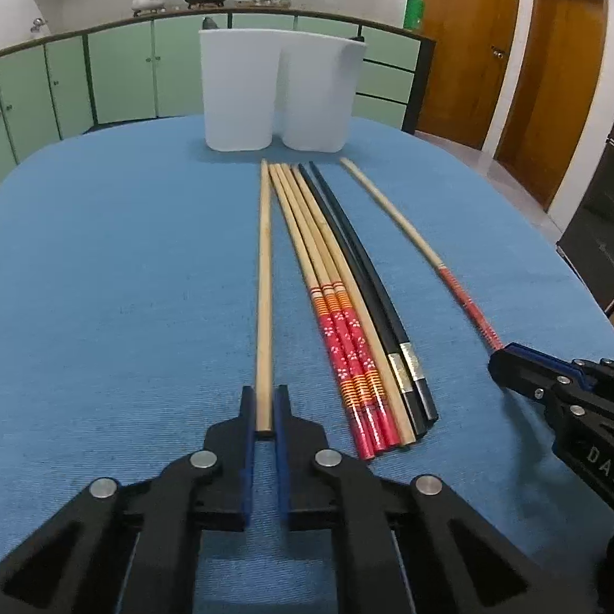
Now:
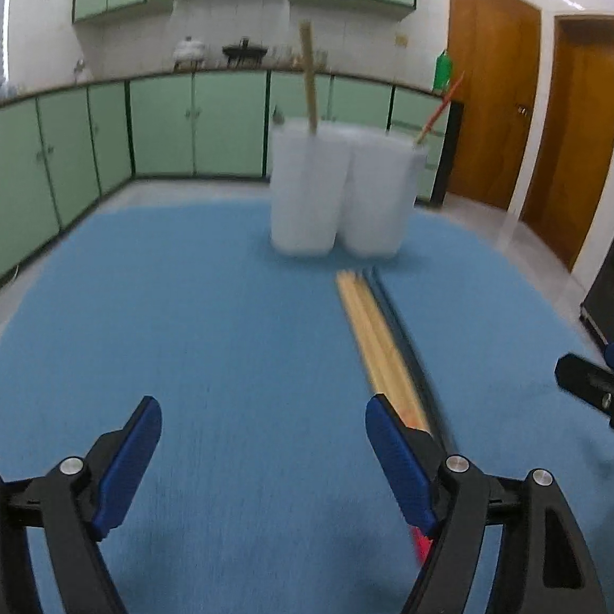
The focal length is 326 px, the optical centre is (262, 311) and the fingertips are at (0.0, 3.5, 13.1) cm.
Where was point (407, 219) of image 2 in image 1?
[353, 119]
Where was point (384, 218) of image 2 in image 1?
[321, 111]
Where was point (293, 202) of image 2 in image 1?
[223, 100]
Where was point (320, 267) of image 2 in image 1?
[254, 159]
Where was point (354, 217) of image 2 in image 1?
[289, 113]
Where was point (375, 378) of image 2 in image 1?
[302, 252]
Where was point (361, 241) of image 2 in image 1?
[298, 135]
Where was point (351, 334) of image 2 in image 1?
[279, 213]
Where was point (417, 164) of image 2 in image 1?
[352, 58]
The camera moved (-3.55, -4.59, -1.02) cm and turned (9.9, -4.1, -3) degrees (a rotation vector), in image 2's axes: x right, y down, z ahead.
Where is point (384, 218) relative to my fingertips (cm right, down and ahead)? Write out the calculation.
Match in image 1: (321, 111)
Lens distortion: large, but it mostly cancels out here
Without the rotation = (321, 111) rotated by (-9.9, 4.1, 3) degrees = (348, 183)
Disparity in x = 348 - 384 = -36 px
Pixels from centre = 348 - 262 = 86 px
Depth = (focal length · move right - pixels from centre · move ahead) / disparity = (326 · (-3.55) - 86 · (-1.02)) / (-36) = (-1157.3 - (-87.72)) / (-36) = -1069.58 / (-36) = 29.7 cm
Right of the camera ≈ 12.0 cm
Down from the camera ≈ -9.2 cm
Offset = (right, down, depth) - fingertips = (12.0, -9.2, 29.7) - (0.0, 3.5, 13.1) = (12.0, -12.7, 16.6) cm
If I closed now, would that point be between the fingertips? no
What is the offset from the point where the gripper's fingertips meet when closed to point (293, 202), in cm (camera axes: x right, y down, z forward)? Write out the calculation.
Match in image 1: (223, 100)
Lens distortion: too large to triangulate
Depth by eye ≈ 28.4 cm
Right of the camera ≈ 2.8 cm
Down from the camera ≈ -9.8 cm
Offset = (right, down, depth) - fingertips = (2.8, -9.8, 28.4) - (0.0, 3.5, 13.1) = (2.8, -13.3, 15.3) cm
If I closed now, would that point be between the fingertips? no
